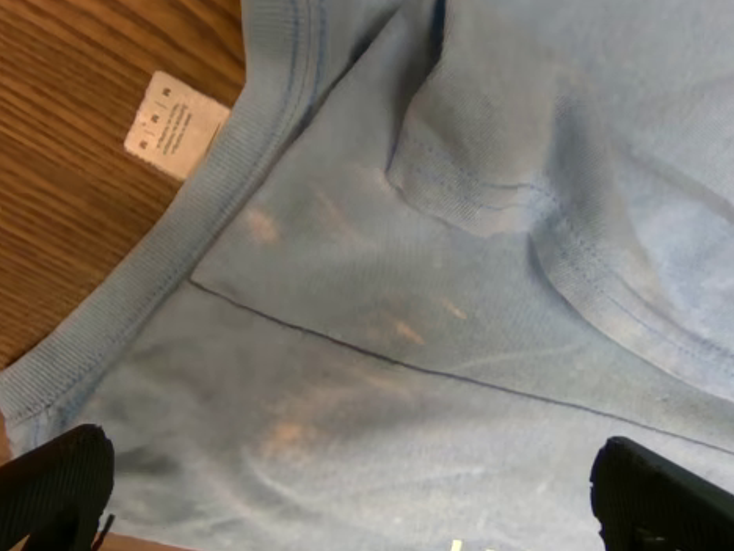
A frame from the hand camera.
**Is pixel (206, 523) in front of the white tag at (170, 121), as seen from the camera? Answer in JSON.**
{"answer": false}

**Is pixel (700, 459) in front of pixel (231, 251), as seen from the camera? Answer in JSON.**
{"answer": false}

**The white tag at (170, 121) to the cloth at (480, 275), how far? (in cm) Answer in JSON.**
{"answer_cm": 10.9}

